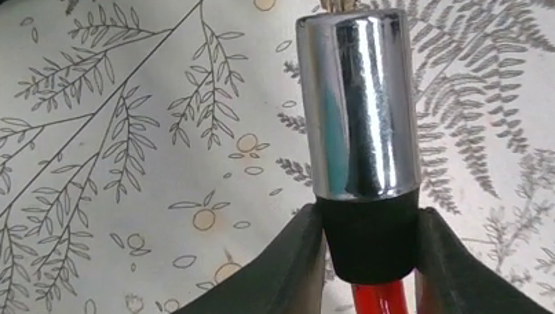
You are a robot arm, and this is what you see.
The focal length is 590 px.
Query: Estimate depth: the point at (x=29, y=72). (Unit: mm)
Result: 233 mm
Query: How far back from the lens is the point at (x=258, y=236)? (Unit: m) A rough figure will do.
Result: 0.24 m
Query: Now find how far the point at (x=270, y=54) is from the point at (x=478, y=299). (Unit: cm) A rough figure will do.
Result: 16 cm
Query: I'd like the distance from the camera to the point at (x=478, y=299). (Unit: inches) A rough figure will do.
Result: 3 in
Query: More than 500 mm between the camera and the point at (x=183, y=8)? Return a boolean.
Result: false
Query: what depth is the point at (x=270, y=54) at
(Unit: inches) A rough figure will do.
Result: 9 in
